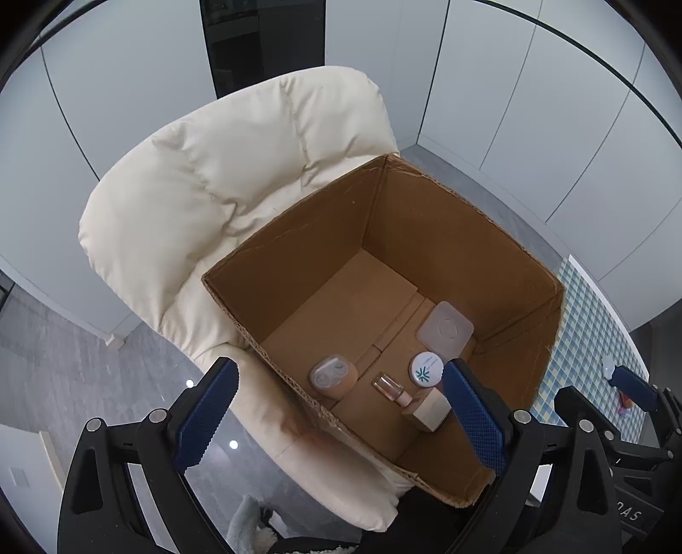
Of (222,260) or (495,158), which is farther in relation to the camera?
(495,158)

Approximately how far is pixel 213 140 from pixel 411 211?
0.28 m

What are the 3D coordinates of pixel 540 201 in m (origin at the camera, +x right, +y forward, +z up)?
(1.042, 1.005, 0.455)

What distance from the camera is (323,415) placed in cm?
16.7

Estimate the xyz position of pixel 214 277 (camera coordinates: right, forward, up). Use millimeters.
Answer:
(-110, 213, 10)

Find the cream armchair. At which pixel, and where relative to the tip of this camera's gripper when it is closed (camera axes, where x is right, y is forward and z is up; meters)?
(222, 171), offset (-0.151, 0.159, 0.187)

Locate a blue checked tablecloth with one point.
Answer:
[593, 315]

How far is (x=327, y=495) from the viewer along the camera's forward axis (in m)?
0.21

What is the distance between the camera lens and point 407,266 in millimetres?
439

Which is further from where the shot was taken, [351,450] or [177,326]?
[351,450]

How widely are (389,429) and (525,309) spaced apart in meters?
0.27

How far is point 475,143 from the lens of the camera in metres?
1.11

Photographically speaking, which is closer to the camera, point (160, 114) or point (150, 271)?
point (150, 271)

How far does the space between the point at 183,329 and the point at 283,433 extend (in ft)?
0.57

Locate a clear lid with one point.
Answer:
(333,376)

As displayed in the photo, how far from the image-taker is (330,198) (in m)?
0.29

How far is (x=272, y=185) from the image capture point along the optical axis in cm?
35.7

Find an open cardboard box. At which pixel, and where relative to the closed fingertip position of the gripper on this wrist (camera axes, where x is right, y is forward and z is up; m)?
(503, 239), offset (0.201, 0.141, 0.096)

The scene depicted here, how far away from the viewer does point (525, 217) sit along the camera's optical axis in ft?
3.74

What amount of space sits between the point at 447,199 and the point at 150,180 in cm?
35.6

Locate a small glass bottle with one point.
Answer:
(390,389)

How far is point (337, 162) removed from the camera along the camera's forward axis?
0.40m

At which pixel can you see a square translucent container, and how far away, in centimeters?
[444, 329], 40.5 centimeters
